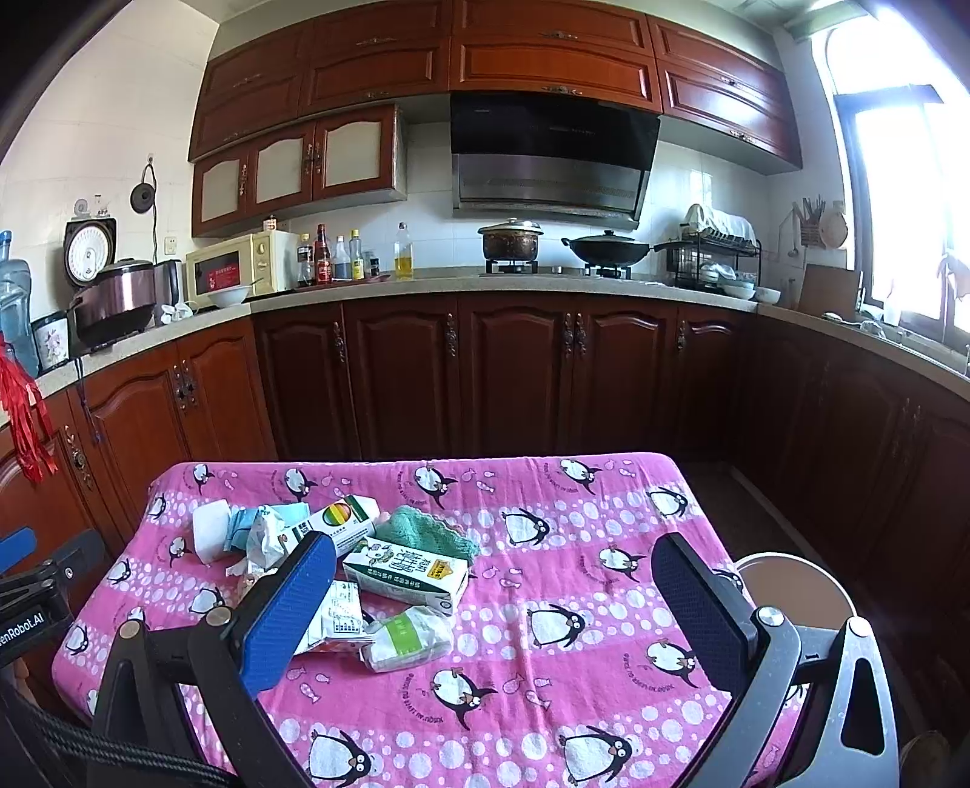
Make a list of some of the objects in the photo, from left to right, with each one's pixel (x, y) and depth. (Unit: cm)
white tissue roll: [210, 520], 39.0 cm
white plastic packet: [265, 551], 32.5 cm
white plastic packet: [338, 625], 27.2 cm
white green box: [351, 518], 38.5 cm
green cloth: [407, 526], 38.5 cm
white green box: [407, 575], 33.4 cm
white plastic packet: [419, 635], 28.6 cm
black range hood: [513, 153], 129.5 cm
brown cooking pot: [514, 239], 128.1 cm
black wok: [608, 249], 131.0 cm
black dish rack: [684, 257], 156.6 cm

